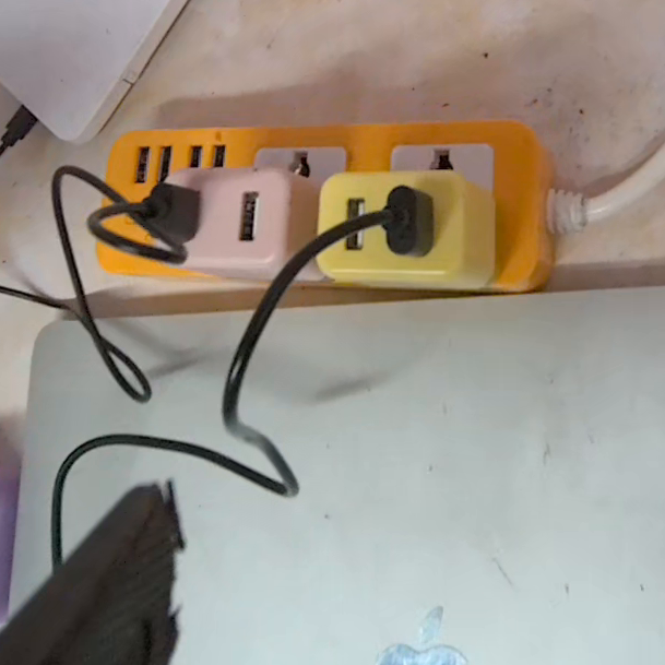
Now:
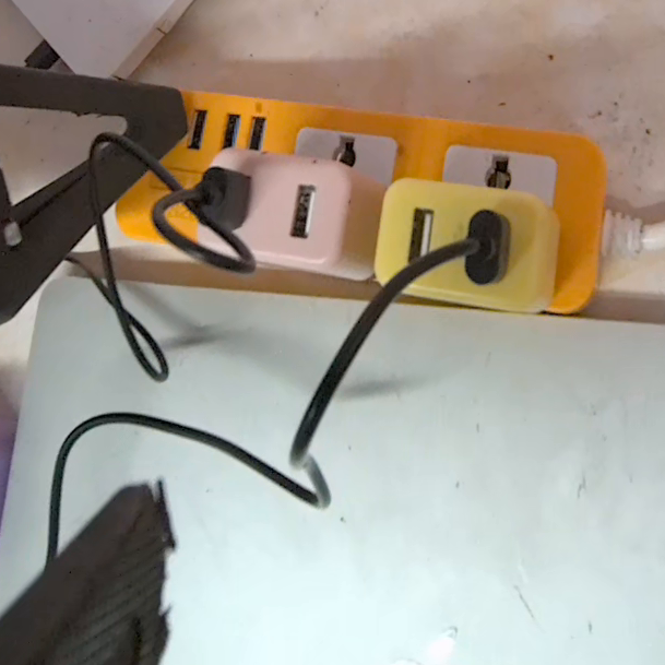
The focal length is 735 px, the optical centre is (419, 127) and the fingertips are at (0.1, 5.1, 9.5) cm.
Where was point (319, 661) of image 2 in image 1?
[315, 654]
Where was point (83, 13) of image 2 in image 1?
[55, 75]
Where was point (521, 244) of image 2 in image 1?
[442, 214]
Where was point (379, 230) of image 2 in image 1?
[318, 224]
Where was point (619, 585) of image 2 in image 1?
[590, 544]
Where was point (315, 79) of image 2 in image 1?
[272, 107]
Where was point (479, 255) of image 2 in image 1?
[394, 224]
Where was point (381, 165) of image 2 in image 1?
[331, 173]
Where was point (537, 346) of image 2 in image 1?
[492, 324]
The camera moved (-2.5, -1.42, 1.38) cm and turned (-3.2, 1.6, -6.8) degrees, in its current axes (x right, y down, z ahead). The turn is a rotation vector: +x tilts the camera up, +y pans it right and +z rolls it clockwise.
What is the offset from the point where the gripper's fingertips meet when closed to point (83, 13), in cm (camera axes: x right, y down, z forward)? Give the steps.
Match in image 1: (55, 75)
Lens distortion: small
With the camera's turn undone = (55, 75) rotated by (3.2, -1.6, 6.8) degrees = (38, -12)
Parallax in x = 38 - 83 = -45 px
Pixels from centre = 38 - 419 = -381 px
Depth = (focal length * move right - pixels from centre * move ahead) / parallax = (735 * (-2.5) - (-381) * 1.38) / (-45) = (-1837.5 - (-525.78)) / (-45) = -1311.72 / (-45) = 29.1 cm
Right of the camera ~ -13.3 cm
Down from the camera ~ -4.2 cm
Offset = (right, down, depth) - fingertips = (-13.3, -4.2, 29.1) - (0.1, 5.1, 9.5) = (-13.4, -9.3, 19.6) cm
Would closing now pinch that exact spot? no
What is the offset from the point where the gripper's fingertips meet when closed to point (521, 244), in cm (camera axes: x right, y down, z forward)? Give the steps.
Match in image 1: (442, 214)
Lens distortion: small
With the camera's turn undone = (442, 214) rotated by (3.2, -1.6, 6.8) degrees = (413, 174)
Parallax in x = 413 - 521 = -108 px
Pixels from centre = 413 - 419 = -6 px
Depth = (focal length * move right - pixels from centre * move ahead) / parallax = (735 * (-2.5) - (-6) * 1.38) / (-108) = (-1837.5 - (-8.28)) / (-108) = -1829.22 / (-108) = 16.9 cm
Right of the camera ~ 2.3 cm
Down from the camera ~ 2.5 cm
Offset = (right, down, depth) - fingertips = (2.3, 2.5, 16.9) - (0.1, 5.1, 9.5) = (2.2, -2.6, 7.4) cm
Would closing now pinch that exact spot? no
